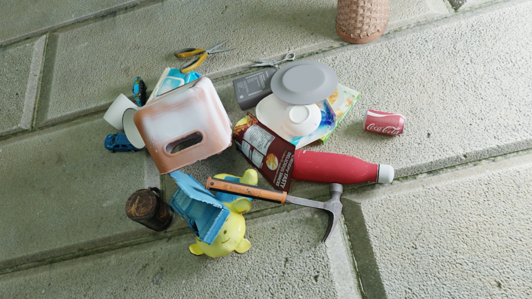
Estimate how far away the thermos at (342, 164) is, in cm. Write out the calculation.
Opposite edges: (293, 164), (394, 174)
Real span across the view: about 24.0 cm
Apparent span = sqrt((394 - 293)^2 + (174 - 164)^2) = 101 px
Focal length: about 380 px
Depth = focal length * real span / apparent span = 380 * 24.0 / 101 = 90.3 cm
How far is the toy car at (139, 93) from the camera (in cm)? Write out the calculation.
Opposite edges: (139, 77), (139, 105)
Real span across the view: about 8.9 cm
Apparent span = 105 - 77 = 28 px
Depth = focal length * real span / apparent span = 380 * 8.9 / 28 = 120.8 cm
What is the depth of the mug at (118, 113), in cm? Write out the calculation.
Opposite edges: (130, 99), (111, 125)
Real span across the view: about 9.5 cm
Apparent span = sqrt((130 - 111)^2 + (125 - 99)^2) = 32 px
Depth = focal length * real span / apparent span = 380 * 9.5 / 32 = 112.8 cm
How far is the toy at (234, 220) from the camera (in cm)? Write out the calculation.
Opposite edges: (225, 173), (216, 257)
Real span across the view: about 20.3 cm
Apparent span = sqrt((225 - 216)^2 + (257 - 173)^2) = 84 px
Depth = focal length * real span / apparent span = 380 * 20.3 / 84 = 91.8 cm
